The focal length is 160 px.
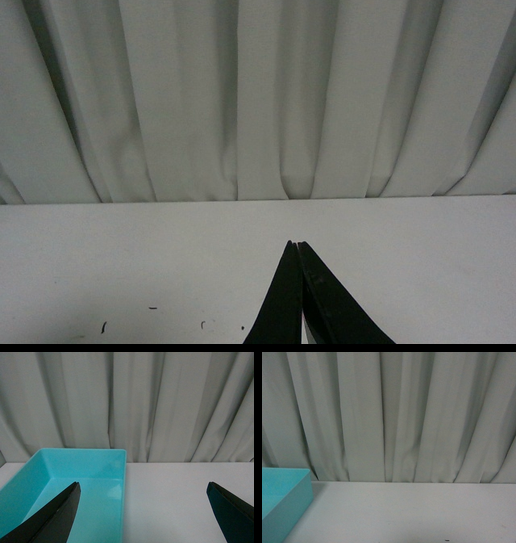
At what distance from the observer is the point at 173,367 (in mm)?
358

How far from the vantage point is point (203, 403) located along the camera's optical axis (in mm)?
434

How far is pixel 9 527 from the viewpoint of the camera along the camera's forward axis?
1.051ft

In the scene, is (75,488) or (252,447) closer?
(75,488)

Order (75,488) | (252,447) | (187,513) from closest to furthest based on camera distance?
(75,488)
(187,513)
(252,447)

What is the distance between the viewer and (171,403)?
411 mm

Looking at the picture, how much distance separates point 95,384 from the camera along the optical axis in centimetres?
37.7

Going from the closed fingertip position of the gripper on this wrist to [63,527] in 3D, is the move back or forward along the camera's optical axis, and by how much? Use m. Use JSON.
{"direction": "back", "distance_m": 0.022}

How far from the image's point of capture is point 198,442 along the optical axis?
51.0 centimetres

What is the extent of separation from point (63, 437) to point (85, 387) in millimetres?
180

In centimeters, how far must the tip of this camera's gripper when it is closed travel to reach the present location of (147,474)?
40.6

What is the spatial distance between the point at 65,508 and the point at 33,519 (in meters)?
0.016

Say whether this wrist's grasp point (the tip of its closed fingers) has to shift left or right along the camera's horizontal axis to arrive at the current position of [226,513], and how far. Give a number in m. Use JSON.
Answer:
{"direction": "right", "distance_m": 0.045}

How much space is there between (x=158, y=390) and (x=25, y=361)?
31.3 centimetres

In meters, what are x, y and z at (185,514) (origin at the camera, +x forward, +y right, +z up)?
(0.379, 0.140, -0.155)

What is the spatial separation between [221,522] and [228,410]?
17.82 inches

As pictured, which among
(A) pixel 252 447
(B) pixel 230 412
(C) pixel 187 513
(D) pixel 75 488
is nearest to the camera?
(D) pixel 75 488

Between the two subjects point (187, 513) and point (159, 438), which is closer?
point (187, 513)

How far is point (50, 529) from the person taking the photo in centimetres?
6.8

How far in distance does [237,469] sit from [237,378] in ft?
0.979

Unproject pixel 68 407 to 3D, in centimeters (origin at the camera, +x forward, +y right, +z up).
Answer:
(42.5, -15.8, 11.2)

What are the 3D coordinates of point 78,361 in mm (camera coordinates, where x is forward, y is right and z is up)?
(349, -107, 195)

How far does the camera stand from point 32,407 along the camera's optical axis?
40.6 cm

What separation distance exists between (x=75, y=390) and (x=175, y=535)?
1.327 feet

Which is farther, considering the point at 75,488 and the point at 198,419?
the point at 198,419

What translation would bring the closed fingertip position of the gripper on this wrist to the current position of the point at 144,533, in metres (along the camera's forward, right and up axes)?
(0.236, 0.028, -0.158)

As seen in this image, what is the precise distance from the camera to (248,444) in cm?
50.9
